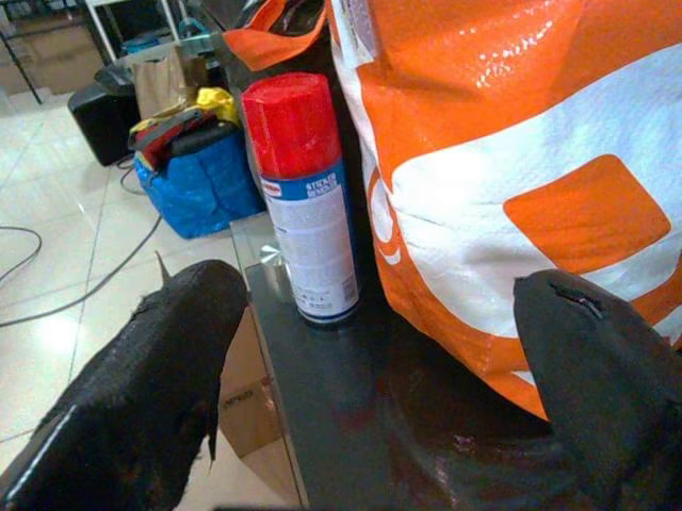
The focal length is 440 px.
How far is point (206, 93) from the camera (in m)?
1.363
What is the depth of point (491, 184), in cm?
18.4
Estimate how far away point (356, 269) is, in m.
0.343
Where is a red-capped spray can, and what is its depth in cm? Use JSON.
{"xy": [290, 116], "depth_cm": 25.5}
